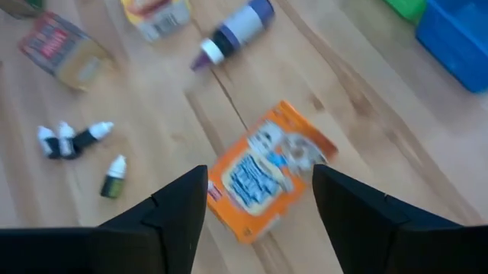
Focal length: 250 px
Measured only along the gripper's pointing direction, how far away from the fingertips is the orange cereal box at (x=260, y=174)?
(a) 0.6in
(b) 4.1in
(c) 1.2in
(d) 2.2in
b
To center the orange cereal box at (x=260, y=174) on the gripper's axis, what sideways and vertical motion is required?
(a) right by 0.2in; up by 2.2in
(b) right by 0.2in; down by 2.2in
b
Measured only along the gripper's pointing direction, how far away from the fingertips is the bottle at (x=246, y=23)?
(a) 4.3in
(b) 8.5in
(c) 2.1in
b
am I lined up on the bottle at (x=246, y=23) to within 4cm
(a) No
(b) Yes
a
